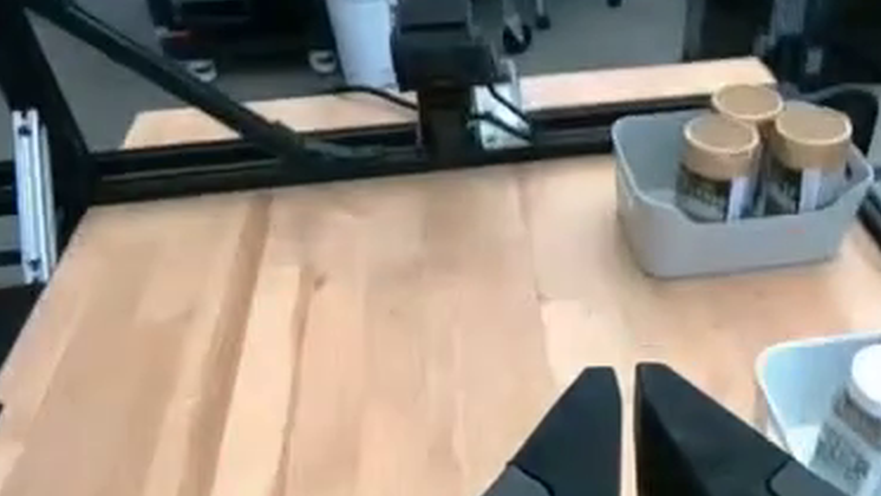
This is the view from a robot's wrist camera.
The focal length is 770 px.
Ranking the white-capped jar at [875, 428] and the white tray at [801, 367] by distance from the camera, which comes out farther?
The white tray
